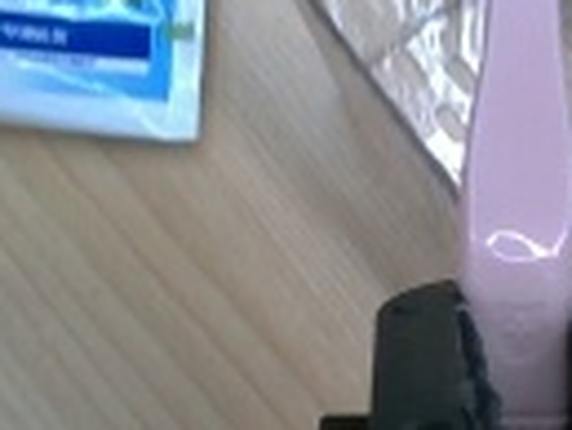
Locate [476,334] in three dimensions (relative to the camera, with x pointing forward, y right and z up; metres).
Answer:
(0.092, 0.019, -0.012)

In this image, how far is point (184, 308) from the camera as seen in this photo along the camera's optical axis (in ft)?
0.859

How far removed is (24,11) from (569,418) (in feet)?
0.699

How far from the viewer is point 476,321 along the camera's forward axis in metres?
0.092

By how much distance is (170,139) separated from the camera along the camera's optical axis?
265 millimetres

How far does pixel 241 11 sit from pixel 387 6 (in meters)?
0.049

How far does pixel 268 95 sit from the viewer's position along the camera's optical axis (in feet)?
0.892

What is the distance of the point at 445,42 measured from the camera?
10.44 inches

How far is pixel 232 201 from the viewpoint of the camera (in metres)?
0.266

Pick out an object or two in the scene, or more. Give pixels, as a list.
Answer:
- pink toothbrush (525, 108)

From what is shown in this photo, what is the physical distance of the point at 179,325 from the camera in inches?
10.27

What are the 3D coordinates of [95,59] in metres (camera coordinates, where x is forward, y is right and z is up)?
(0.266, -0.048, 0.040)

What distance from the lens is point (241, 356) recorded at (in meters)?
0.256
